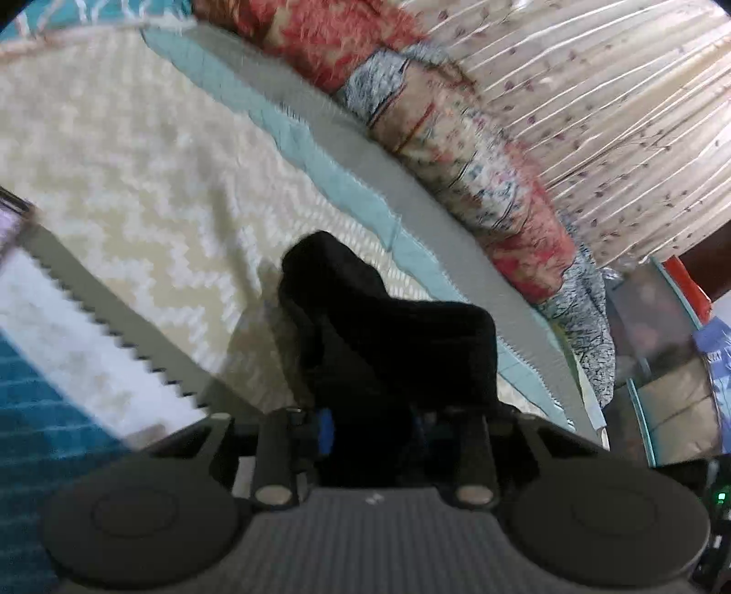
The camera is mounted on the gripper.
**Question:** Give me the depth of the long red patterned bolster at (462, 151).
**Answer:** 546 mm, roughly.

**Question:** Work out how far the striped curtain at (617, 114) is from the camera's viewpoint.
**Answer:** Somewhere near 884 mm.

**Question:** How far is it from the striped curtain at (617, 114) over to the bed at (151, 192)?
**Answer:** The distance is about 1462 mm.

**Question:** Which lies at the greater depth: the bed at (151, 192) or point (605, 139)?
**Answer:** That would be point (605, 139).

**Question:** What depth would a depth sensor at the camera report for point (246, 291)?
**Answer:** Estimated at 199 mm.

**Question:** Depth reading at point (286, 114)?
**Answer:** Roughly 366 mm.

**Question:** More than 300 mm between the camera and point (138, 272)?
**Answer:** no

